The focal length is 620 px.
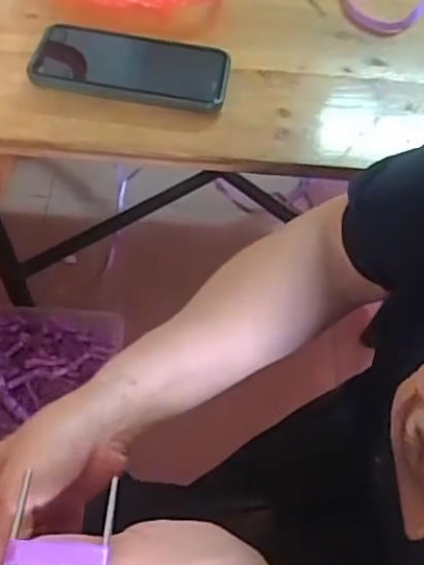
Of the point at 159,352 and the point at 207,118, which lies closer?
the point at 159,352

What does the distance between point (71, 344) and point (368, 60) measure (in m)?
0.709

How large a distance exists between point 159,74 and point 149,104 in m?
0.027

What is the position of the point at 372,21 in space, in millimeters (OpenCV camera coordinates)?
(157, -255, 590)

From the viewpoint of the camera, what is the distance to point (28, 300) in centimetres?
110.9

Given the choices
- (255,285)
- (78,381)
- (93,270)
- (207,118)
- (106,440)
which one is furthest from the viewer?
(93,270)

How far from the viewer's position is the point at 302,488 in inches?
20.25

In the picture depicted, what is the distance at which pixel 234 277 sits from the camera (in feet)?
1.456

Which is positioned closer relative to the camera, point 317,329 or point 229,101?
point 317,329

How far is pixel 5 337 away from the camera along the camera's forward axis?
42.27 inches

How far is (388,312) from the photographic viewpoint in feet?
1.372

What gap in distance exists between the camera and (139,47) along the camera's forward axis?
53.3 cm

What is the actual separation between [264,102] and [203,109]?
0.189 ft

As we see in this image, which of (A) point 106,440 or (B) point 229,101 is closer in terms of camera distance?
(A) point 106,440

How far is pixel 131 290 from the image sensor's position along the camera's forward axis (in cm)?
135.0

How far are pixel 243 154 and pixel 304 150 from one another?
0.053 meters

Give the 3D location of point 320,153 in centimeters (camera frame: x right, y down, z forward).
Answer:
(9.1, -10.8, 51.3)

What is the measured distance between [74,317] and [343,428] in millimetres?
665

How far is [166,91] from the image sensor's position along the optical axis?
50.2 cm

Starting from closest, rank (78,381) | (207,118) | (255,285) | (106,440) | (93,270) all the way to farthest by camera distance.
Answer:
(106,440), (255,285), (207,118), (78,381), (93,270)

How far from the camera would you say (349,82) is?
55.2 cm

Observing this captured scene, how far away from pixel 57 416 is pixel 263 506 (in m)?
0.204

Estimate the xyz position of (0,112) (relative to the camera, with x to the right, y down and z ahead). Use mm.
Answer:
(-175, -141, 512)
